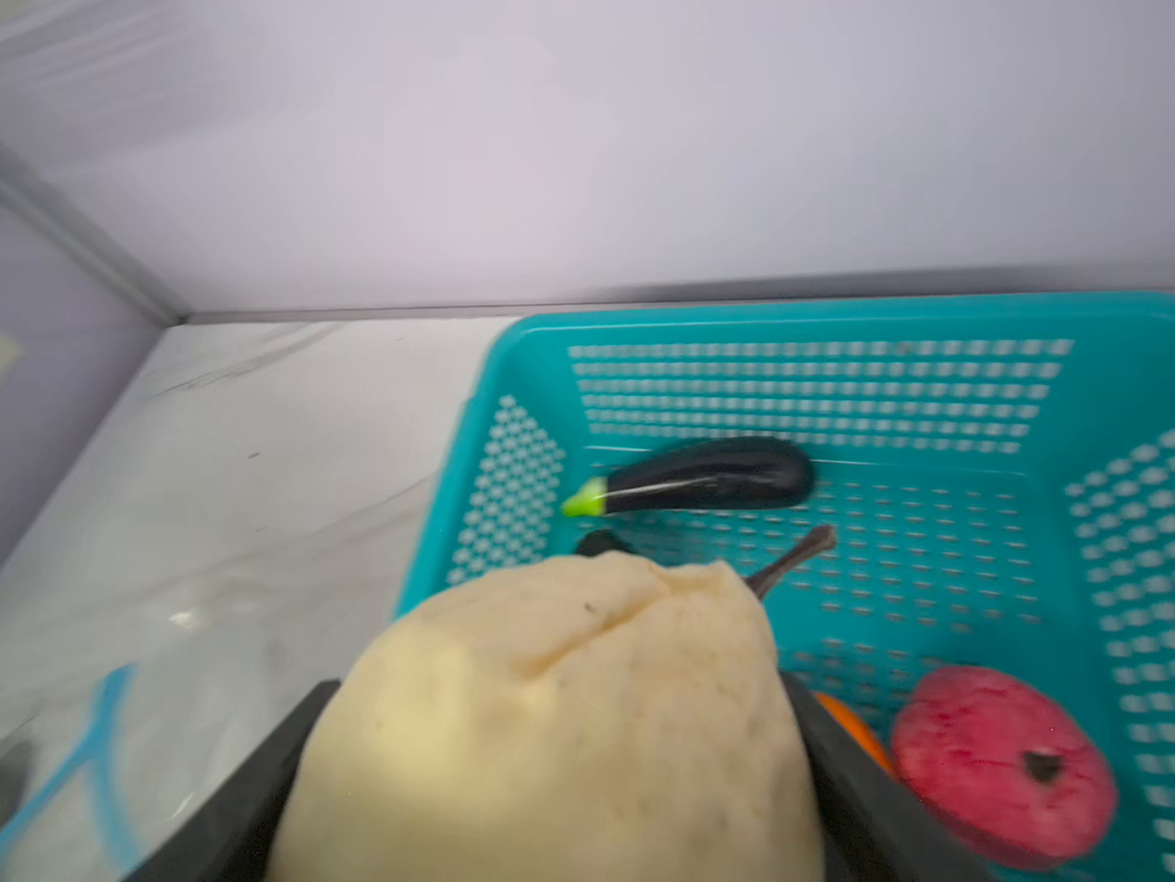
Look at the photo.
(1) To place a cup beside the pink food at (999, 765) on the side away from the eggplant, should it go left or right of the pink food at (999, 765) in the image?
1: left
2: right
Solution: 2
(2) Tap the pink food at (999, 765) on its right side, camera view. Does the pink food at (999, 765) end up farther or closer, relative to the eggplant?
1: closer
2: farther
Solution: 1
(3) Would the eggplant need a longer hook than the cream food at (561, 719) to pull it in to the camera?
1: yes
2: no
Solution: 1
